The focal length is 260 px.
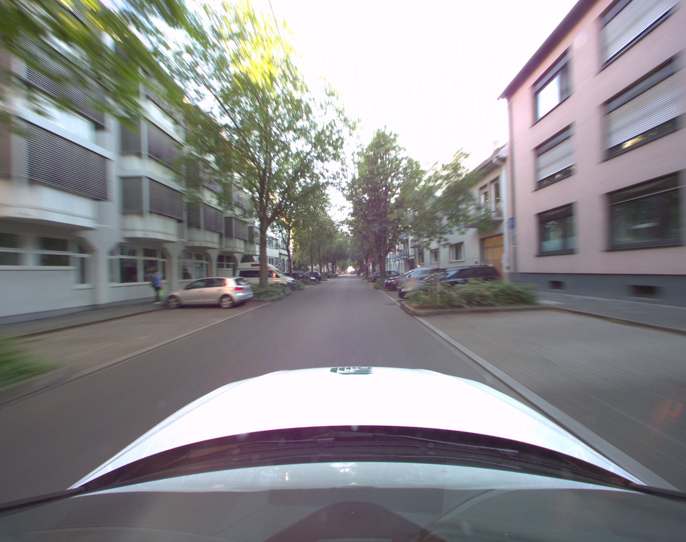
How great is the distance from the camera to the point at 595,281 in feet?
30.0

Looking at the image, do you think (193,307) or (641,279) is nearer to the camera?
(641,279)

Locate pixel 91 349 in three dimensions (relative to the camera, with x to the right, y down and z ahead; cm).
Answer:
(-568, 175, 568)

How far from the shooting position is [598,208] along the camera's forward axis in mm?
8928

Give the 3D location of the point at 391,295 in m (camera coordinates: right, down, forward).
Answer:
(2.58, 1.51, 15.15)

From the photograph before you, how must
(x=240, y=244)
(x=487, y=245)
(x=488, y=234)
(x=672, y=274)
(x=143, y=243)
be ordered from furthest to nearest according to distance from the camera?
(x=240, y=244)
(x=487, y=245)
(x=488, y=234)
(x=143, y=243)
(x=672, y=274)

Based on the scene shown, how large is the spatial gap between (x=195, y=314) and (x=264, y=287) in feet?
19.5

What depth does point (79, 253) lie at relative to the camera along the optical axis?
11.2 meters

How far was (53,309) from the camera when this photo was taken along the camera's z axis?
9.77m

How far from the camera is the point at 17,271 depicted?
28.7ft

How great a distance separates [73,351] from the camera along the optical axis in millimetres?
5547

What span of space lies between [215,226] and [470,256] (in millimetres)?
18965

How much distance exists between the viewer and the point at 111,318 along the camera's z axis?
9.32 metres

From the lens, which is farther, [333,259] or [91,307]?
[333,259]

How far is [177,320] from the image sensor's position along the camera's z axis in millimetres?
9149

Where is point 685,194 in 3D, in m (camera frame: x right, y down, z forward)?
(8.63, -1.90, 6.55)

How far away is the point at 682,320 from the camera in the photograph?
18.0ft

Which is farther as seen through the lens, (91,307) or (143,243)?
(143,243)

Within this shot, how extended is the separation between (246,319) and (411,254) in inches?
1238

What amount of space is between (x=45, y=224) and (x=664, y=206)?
2010 centimetres

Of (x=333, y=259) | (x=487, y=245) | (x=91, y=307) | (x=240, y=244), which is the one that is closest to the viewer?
(x=91, y=307)

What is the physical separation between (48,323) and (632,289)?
1875 cm

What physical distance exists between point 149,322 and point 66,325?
2112 millimetres
